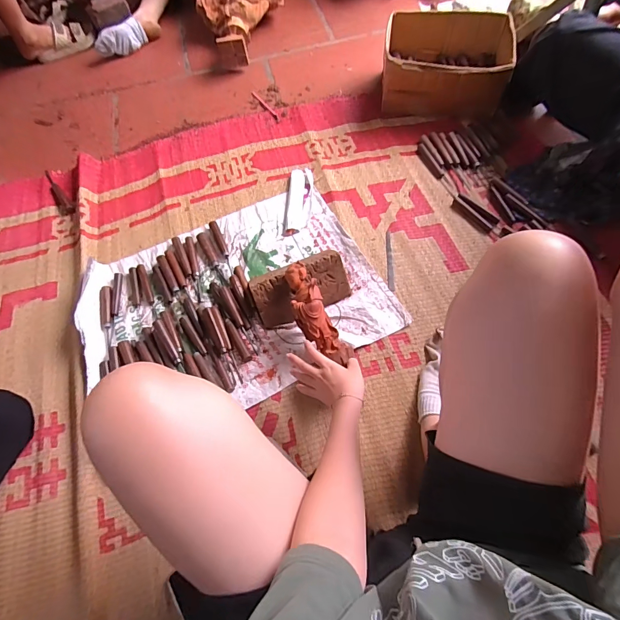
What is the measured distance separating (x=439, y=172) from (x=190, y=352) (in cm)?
76.6

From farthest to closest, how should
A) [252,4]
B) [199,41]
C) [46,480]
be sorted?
[199,41] → [252,4] → [46,480]

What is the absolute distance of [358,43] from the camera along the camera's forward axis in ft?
3.96

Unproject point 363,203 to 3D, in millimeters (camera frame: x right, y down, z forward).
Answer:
(137, -273, 932)

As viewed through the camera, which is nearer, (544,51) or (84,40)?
(544,51)

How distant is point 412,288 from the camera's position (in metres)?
0.82

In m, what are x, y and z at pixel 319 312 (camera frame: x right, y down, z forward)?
(0.018, 0.004, 0.697)

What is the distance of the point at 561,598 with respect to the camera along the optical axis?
0.25 meters

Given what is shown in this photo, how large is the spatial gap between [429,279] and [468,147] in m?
0.41

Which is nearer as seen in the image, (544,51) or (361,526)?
(361,526)

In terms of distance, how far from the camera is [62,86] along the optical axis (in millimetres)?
1253

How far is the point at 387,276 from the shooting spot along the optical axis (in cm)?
84.2

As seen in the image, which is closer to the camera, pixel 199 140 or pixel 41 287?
pixel 41 287

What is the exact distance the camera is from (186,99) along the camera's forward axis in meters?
1.17

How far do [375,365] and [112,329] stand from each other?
1.917 feet

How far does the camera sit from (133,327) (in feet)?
2.70

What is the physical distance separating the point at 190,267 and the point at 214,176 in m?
0.31

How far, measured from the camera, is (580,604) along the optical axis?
0.789ft

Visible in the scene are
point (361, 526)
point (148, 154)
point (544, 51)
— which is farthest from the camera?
point (148, 154)

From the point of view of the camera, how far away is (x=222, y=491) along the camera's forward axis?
0.37 meters

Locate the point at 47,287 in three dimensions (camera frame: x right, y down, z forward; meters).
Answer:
(-0.633, -0.055, 0.886)

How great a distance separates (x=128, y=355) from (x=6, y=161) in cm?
80.5

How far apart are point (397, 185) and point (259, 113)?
1.630ft
